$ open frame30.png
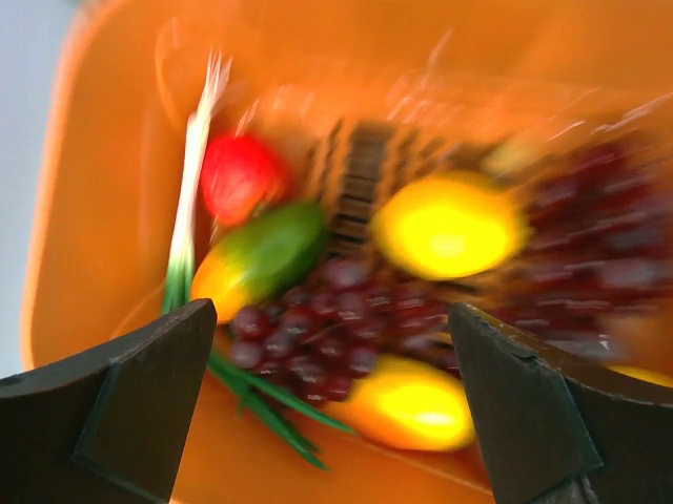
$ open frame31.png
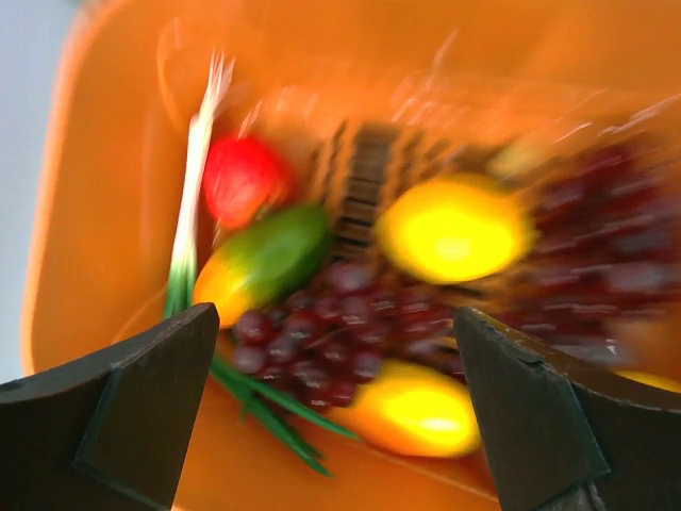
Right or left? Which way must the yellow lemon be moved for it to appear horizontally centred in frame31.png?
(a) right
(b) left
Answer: (b)
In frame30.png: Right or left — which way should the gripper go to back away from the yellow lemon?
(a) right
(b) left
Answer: (b)
